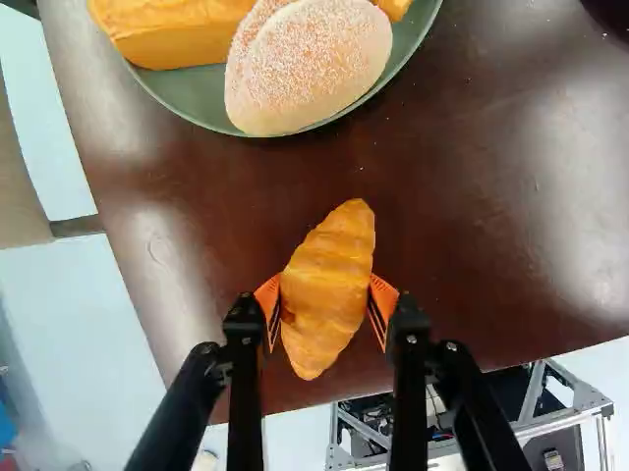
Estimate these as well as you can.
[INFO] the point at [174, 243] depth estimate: 20 cm
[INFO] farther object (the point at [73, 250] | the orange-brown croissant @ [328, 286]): the point at [73, 250]
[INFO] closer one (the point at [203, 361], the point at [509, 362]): the point at [203, 361]
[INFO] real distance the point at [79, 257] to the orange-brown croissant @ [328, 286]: 144 cm
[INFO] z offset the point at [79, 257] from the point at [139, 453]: 97 cm
